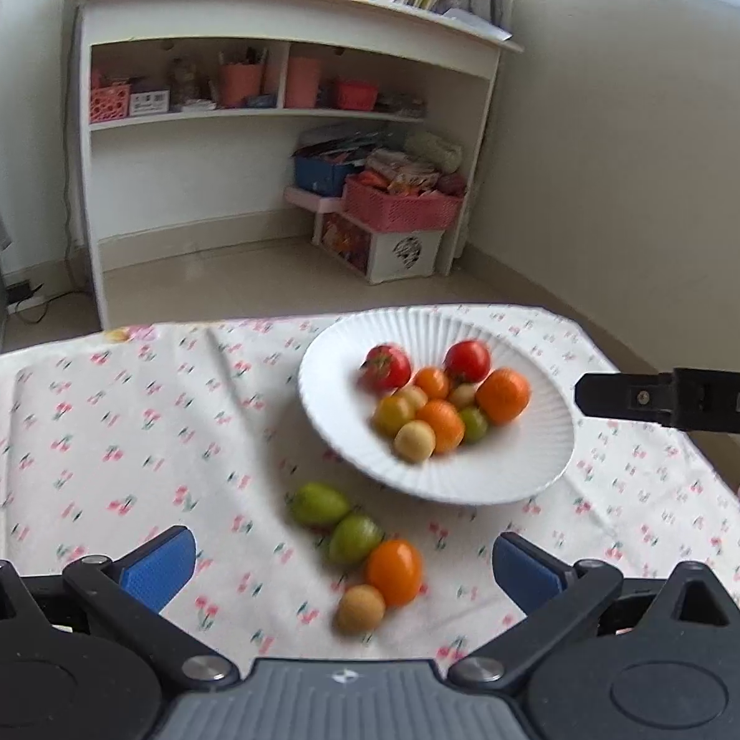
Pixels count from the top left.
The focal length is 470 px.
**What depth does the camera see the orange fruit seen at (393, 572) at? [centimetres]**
About 24.4cm

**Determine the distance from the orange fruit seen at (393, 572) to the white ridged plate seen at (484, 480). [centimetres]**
About 9.4cm

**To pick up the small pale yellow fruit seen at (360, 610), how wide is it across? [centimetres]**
About 2.5cm

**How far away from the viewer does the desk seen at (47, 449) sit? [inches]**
About 11.3in

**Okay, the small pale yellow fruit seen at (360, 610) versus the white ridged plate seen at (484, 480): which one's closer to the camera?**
The small pale yellow fruit

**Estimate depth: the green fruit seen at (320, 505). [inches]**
About 10.8in

